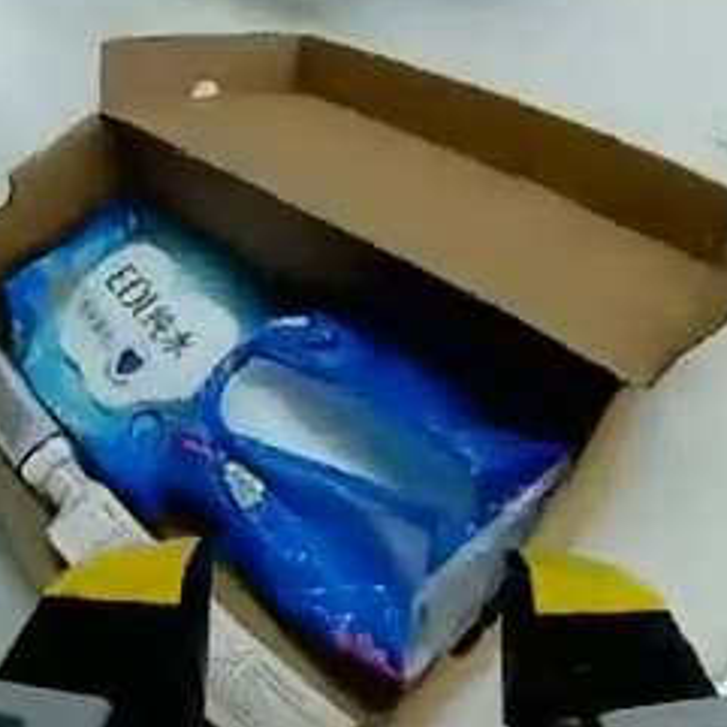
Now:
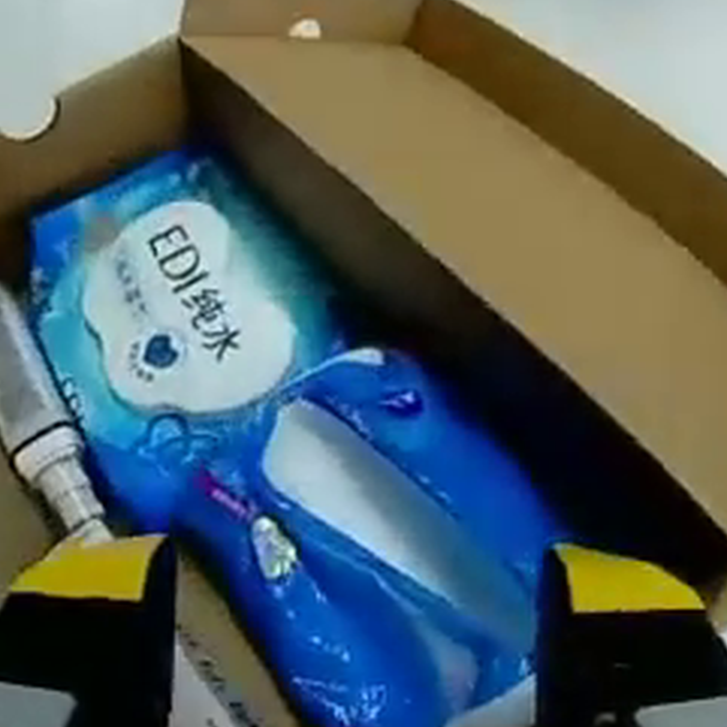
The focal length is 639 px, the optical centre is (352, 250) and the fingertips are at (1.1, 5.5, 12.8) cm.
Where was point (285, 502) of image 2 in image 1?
[244, 441]
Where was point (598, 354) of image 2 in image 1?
[490, 275]
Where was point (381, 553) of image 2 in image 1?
[330, 461]
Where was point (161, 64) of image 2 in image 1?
[90, 136]
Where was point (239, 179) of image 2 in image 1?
[171, 219]
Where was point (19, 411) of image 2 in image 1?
[18, 430]
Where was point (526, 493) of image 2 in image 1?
[439, 384]
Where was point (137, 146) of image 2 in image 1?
[83, 208]
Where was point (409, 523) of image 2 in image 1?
[349, 431]
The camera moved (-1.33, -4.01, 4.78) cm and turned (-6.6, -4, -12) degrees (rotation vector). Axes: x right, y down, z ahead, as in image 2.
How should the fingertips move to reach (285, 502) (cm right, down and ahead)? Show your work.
Same point in image 1: (244, 441)
Lens distortion: large, but it has little effect on this depth
Without the rotation = (244, 441) rotated by (6.6, 4, 12) degrees = (263, 341)
Parallax in y = 341 - 502 = -161 px
Pixels from centre = 341 - 250 = 91 px
Depth = (focal length * move down - pixels from centre * move ahead) / parallax = (639 * (-4.01) - 91 * 4.78) / (-161) = (-2562.39 - 434.98) / (-161) = -2997.37 / (-161) = 18.6 cm
Right of the camera ~ -2.1 cm
Down from the camera ~ 7.8 cm
Offset = (right, down, depth) - fingertips = (-2.1, 7.8, 18.6) - (1.1, 5.5, 12.8) = (-3.2, 2.3, 5.8) cm
Between the fingers? no
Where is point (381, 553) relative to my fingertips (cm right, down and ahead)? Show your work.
Same point in image 1: (330, 461)
Lens distortion: too large to triangulate
Estimated depth ~ 16.5 cm
Right of the camera ~ 0.8 cm
Down from the camera ~ 8.5 cm
Offset = (right, down, depth) - fingertips = (0.8, 8.5, 16.5) - (1.1, 5.5, 12.8) = (-0.3, 3.0, 3.7) cm
Between the fingers? no
